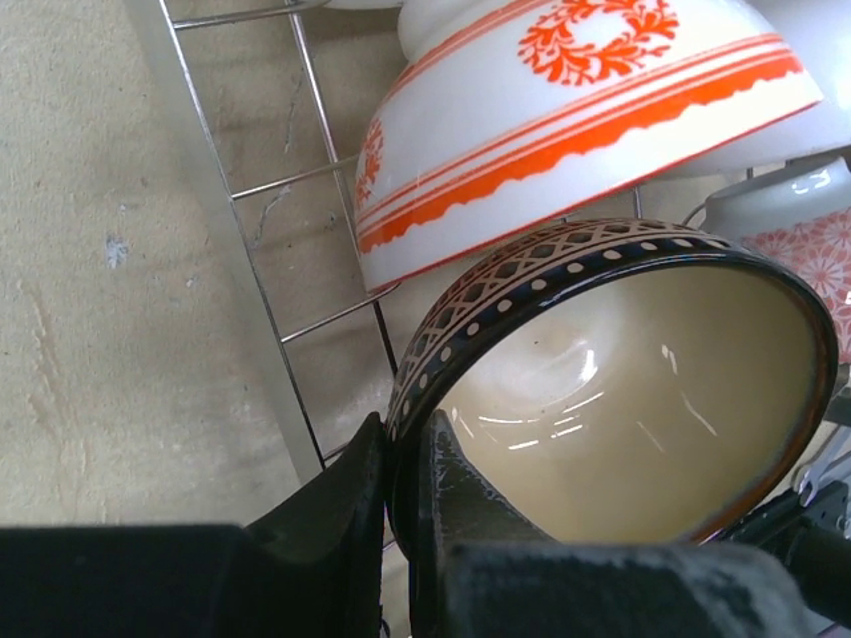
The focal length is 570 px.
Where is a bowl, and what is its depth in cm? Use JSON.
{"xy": [618, 355], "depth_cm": 16.9}
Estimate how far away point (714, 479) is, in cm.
16.1
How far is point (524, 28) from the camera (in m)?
0.102
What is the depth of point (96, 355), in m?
0.168
